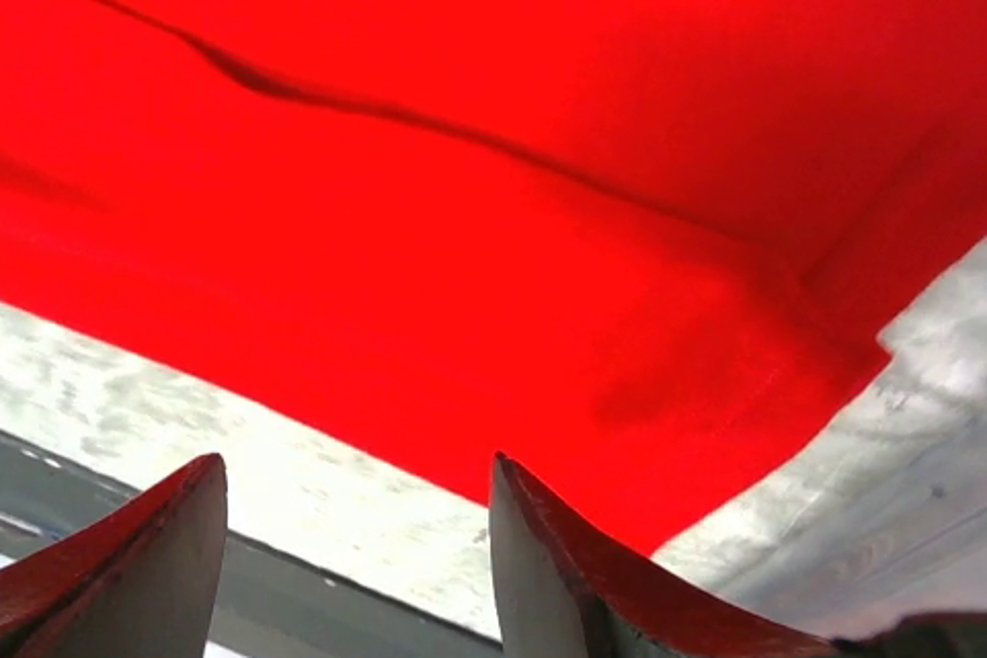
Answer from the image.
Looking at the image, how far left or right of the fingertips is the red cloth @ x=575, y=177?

4.7 centimeters to the right, roughly.

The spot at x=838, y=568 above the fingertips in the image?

No.

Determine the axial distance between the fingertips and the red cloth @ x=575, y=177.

6.4 centimeters along the approach axis.

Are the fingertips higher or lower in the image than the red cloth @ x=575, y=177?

In the image, the fingertips appear lower than the red cloth @ x=575, y=177.

